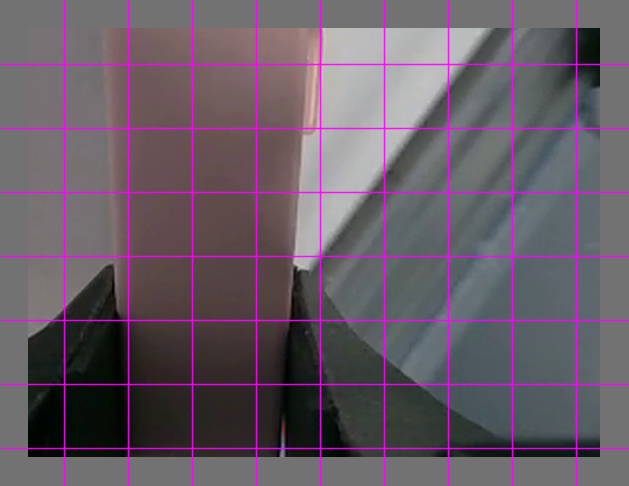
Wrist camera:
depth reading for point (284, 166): 0.097 metres
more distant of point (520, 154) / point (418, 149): point (520, 154)
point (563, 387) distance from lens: 0.447 metres
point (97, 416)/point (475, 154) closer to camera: point (97, 416)
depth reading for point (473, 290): 0.332 metres
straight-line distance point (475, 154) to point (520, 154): 0.032 metres
